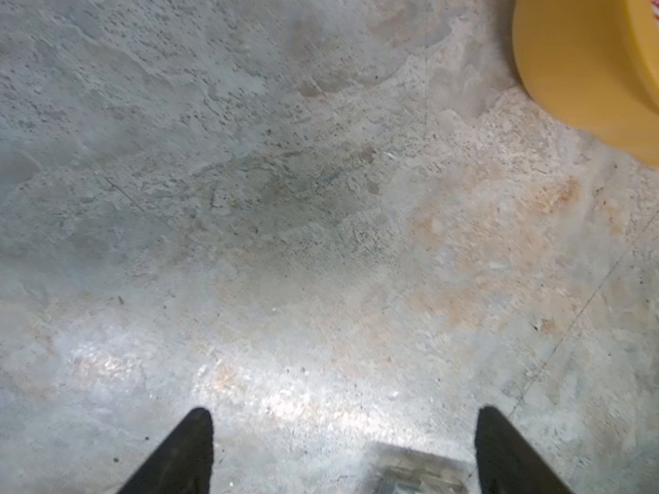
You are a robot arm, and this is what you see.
Hey, is the yellow tray at (599, 74) within 20 cm of your fingertips right now?
yes
